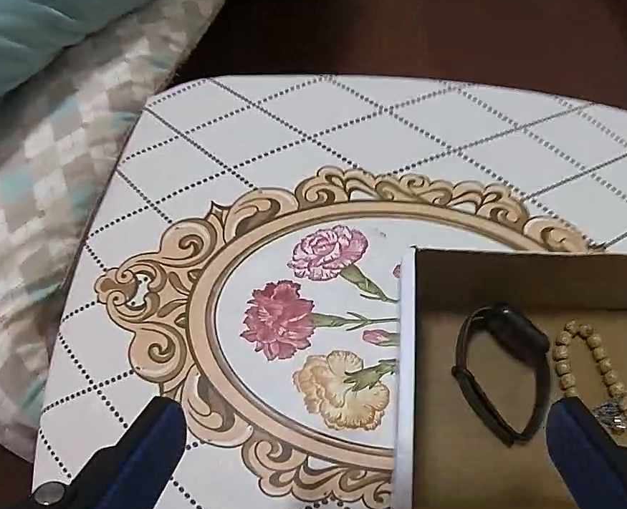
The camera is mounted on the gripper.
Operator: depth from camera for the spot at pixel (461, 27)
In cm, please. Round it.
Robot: 104 centimeters
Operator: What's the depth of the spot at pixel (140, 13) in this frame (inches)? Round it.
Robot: 17 inches
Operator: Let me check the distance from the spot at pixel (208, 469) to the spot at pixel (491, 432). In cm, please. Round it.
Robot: 16 centimeters
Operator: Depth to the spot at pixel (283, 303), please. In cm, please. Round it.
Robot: 26 centimeters
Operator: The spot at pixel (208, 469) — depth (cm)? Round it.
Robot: 22 centimeters
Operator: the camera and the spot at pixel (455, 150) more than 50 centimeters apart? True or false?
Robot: false
